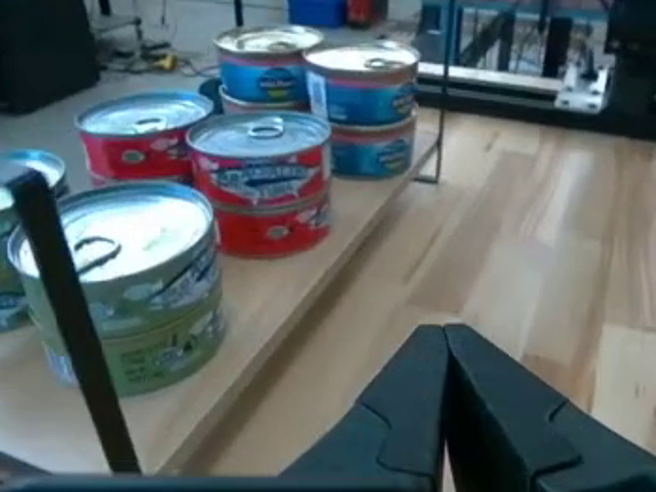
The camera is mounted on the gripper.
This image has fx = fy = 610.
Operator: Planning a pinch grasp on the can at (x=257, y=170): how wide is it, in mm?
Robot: around 75mm
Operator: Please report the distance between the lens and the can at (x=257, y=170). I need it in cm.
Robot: around 33.6cm
